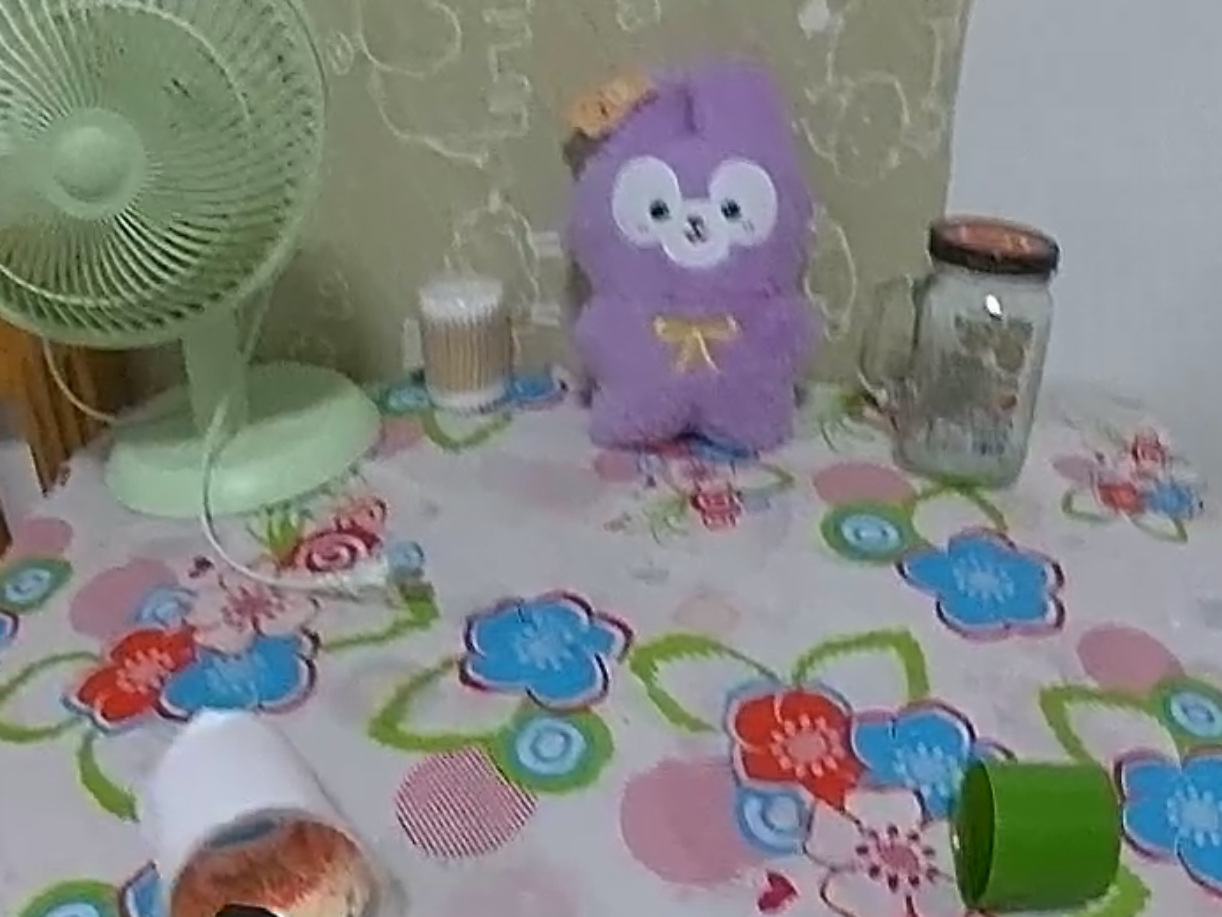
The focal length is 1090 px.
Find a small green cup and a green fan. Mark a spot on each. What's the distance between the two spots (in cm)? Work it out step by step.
Small green cup: pixel (1034, 826), depth ≈ 33.9 cm
Green fan: pixel (122, 85), depth ≈ 37.6 cm
Offset across the image ≈ 47.0 cm
Depth offset = 37.6 - 33.9 = 3.7 cm
Straight-line distance = √(offset across the image² + depth offset²) = √(47.0² + 3.7²) = 47.1 cm
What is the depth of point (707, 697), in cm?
45.1
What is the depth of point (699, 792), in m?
0.405
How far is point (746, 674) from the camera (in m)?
0.465
